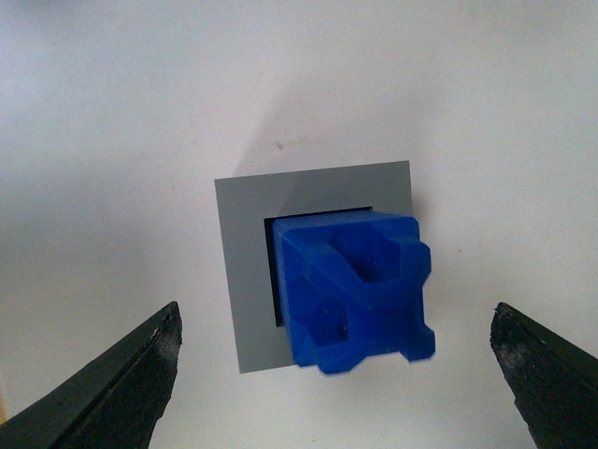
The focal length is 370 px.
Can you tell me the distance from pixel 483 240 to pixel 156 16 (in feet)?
0.895

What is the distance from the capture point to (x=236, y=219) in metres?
0.166

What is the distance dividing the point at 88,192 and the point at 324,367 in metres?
0.202

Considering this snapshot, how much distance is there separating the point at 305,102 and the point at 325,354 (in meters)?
0.192

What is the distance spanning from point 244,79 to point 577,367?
0.230 metres

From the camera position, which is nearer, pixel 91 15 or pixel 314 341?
pixel 314 341

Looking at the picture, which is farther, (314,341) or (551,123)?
(551,123)

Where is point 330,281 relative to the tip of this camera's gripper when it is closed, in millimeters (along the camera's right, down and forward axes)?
(0, -9, -2)

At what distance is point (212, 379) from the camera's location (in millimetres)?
251

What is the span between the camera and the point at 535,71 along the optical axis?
277mm

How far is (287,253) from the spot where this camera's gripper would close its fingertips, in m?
0.026

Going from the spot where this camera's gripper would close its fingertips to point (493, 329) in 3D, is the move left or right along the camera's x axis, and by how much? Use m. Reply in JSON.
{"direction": "right", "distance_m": 0.045}

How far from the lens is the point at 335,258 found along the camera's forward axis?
10.0 cm

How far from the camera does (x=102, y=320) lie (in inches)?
9.36

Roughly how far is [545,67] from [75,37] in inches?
12.92

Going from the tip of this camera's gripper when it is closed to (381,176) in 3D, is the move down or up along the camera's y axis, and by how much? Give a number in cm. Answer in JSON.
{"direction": "up", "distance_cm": 4.7}

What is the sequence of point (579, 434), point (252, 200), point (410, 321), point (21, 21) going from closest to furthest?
point (579, 434)
point (410, 321)
point (252, 200)
point (21, 21)

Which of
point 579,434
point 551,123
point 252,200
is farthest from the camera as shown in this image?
point 551,123

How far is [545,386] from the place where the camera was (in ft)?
0.266

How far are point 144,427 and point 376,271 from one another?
0.073 meters

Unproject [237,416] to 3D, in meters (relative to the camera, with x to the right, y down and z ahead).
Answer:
(-0.042, 0.129, 0.255)

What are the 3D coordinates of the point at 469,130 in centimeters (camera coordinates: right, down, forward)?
(12.4, -7.2, 27.0)

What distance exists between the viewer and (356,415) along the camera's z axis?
269 mm

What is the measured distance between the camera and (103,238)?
0.773 ft

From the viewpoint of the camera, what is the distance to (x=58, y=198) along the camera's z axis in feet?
0.756

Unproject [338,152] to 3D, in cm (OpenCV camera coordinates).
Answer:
(2.7, -5.2, 25.6)

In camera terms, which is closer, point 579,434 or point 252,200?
point 579,434
